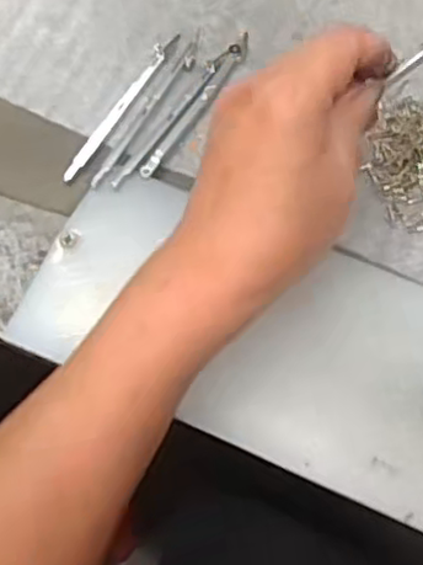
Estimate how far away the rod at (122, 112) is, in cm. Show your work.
Edge pixels: (176, 35), (65, 184)
Physical size ≈ 9.2 cm
Size in pixels = sqrt((176 - 65)^2 + (184 - 35)^2) = 186 px
Focal length ≈ 800 px
Depth = focal length * physical size / size in pixels = 800 * 9.2 / 186 = 39.6 cm
